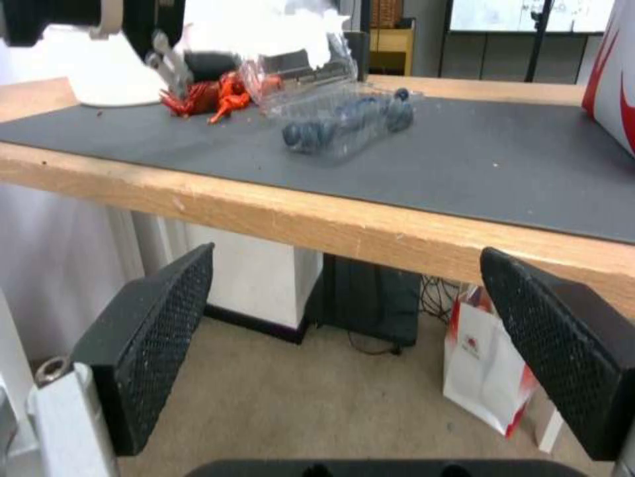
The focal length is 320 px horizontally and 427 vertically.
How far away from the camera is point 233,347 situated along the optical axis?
1.210 meters

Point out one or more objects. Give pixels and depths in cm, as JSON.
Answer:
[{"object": "small bag", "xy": [486, 371], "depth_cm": 92.6}]

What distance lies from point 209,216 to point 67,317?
1229mm

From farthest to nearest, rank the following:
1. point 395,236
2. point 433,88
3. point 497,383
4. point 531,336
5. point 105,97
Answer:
point 497,383 > point 433,88 > point 105,97 > point 395,236 > point 531,336

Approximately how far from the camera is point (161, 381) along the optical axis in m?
0.086

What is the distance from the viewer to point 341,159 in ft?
1.045

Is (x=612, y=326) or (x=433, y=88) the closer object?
(x=612, y=326)

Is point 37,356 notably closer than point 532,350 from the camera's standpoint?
No

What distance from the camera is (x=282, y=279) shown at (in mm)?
1147

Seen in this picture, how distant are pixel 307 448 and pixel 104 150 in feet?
2.657

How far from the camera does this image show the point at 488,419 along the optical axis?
96.5cm

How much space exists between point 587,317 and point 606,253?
159 millimetres

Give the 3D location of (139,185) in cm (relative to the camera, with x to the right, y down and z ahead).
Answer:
(-15.8, -3.6, 28.2)

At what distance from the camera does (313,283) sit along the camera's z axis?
1336 millimetres

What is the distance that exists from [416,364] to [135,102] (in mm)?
1033

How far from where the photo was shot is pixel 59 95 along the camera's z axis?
0.593 meters

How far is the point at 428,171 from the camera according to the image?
292 millimetres

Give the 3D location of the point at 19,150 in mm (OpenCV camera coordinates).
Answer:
(-337, -76, 357)
